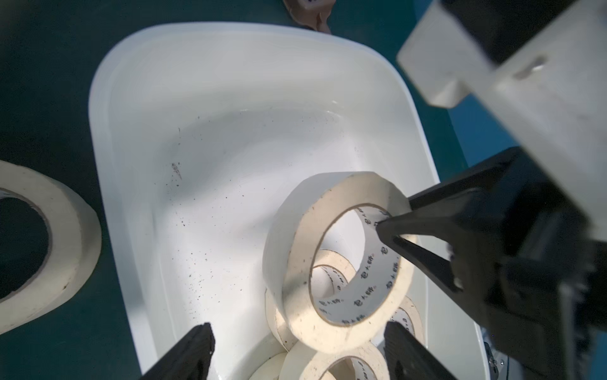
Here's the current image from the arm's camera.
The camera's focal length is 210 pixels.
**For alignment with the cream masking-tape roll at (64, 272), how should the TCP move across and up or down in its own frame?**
17.1 centimeters to the left, 2.6 centimeters down

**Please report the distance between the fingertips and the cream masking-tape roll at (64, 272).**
18.1 centimeters

